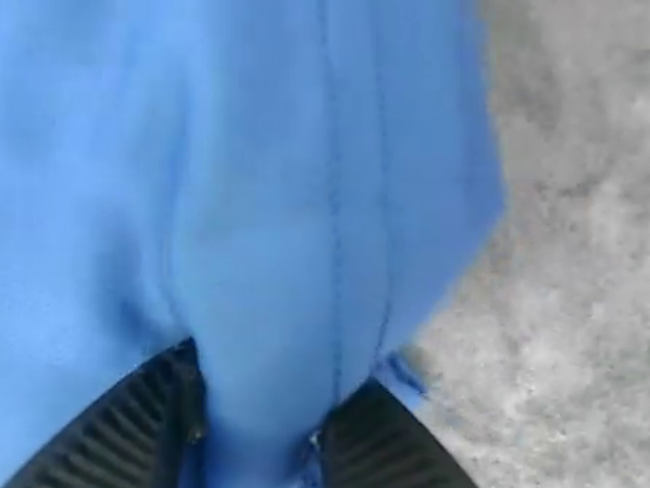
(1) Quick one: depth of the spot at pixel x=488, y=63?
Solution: Roughly 11.1 centimetres
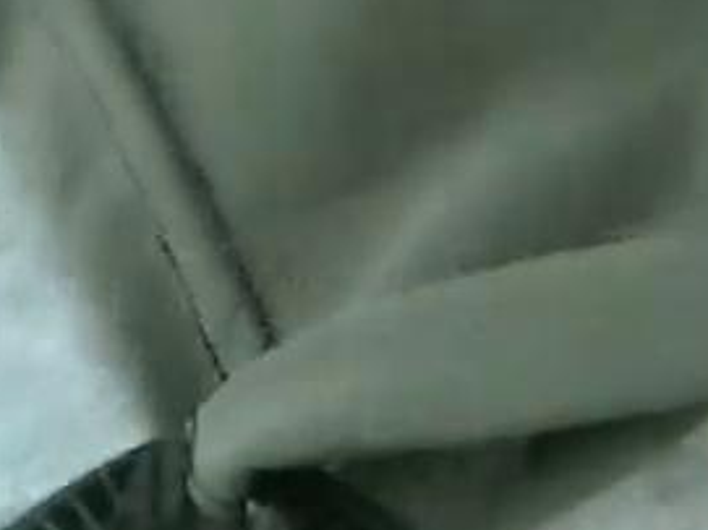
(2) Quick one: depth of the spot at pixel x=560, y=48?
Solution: Roughly 14.1 centimetres
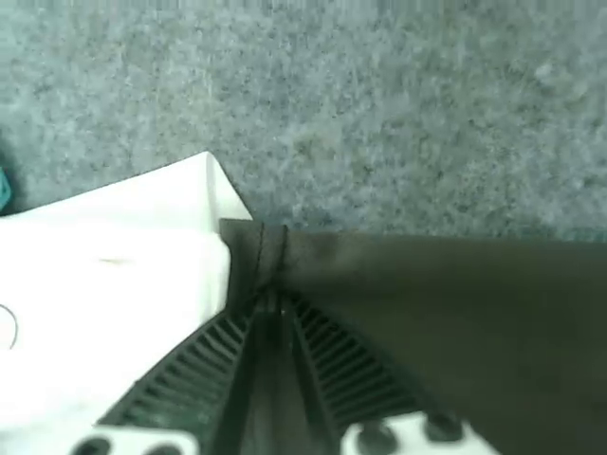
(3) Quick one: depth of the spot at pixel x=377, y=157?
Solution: Roughly 13.4 centimetres
